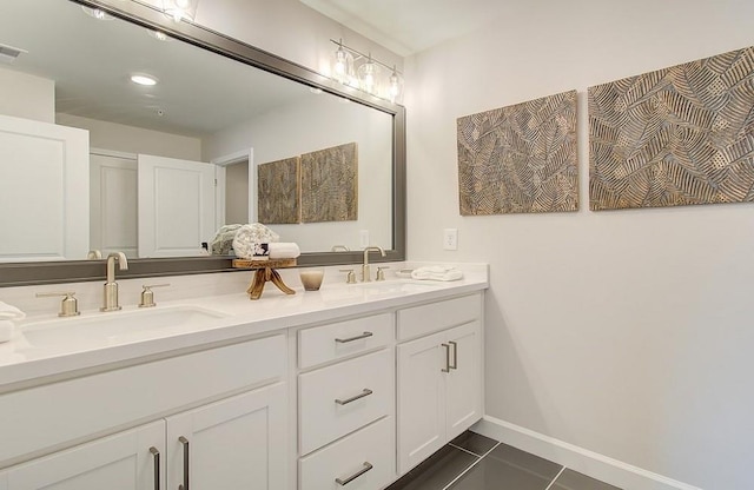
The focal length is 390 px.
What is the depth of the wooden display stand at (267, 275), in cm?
160.0
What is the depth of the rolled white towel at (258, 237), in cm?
160.0
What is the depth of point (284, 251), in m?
1.64
